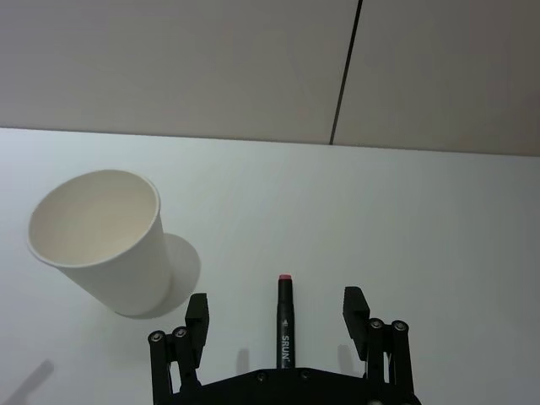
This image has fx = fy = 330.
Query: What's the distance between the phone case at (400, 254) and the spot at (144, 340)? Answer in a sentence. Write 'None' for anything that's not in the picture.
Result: None
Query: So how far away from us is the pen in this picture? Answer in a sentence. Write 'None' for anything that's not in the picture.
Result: Its depth is about 282 millimetres.
